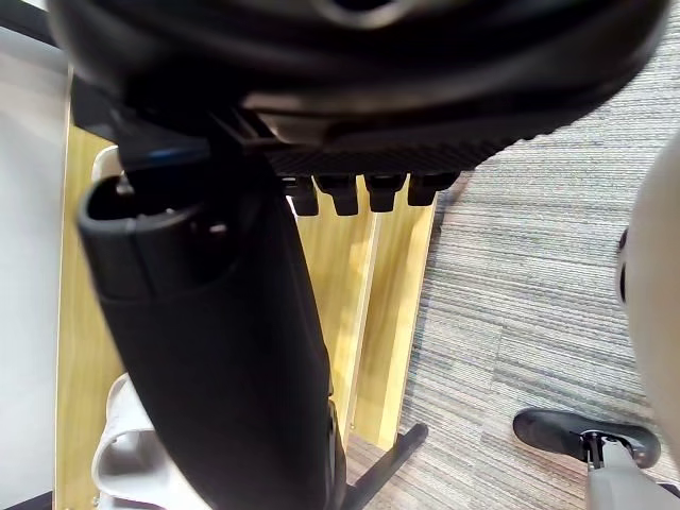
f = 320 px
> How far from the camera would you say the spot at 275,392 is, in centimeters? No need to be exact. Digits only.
7
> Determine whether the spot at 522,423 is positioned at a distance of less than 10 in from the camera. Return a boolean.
False
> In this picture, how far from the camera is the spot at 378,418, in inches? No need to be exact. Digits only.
24
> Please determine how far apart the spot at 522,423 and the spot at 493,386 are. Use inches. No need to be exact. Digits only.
3
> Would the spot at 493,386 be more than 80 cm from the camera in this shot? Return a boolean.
False
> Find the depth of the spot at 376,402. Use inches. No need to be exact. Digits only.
24
